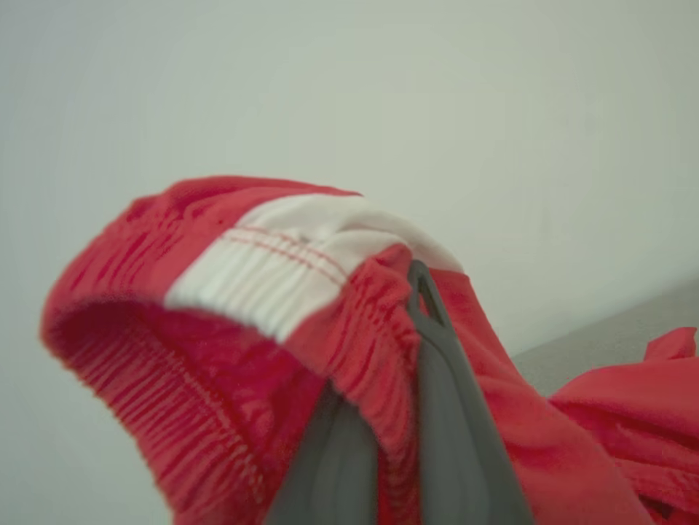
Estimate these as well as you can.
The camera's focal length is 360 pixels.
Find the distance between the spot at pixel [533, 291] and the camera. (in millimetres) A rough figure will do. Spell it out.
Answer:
Four hundred seventy-nine millimetres
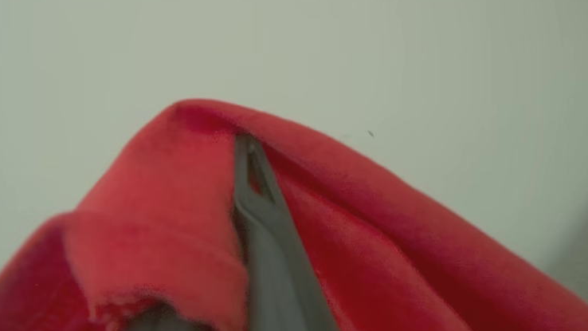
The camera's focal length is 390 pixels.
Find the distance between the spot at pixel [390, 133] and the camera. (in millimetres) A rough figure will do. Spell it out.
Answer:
Four hundred twenty-seven millimetres
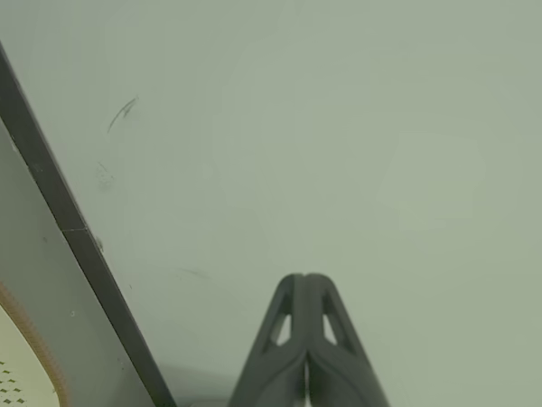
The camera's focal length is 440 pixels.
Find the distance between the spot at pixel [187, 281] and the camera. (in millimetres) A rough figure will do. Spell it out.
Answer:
Seven hundred ten millimetres
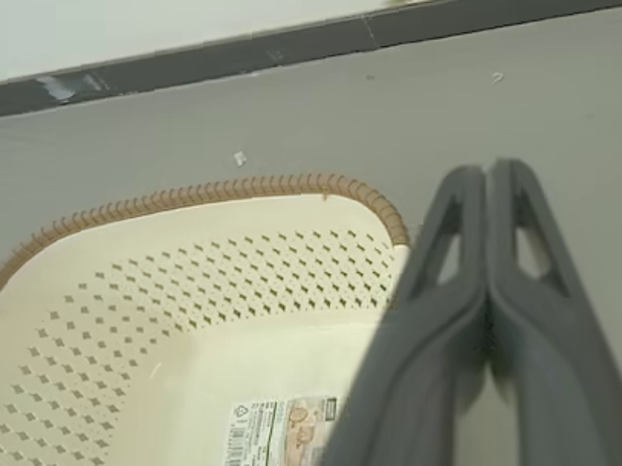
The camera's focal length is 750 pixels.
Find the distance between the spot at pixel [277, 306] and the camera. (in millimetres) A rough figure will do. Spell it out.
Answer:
Five hundred sixty-three millimetres
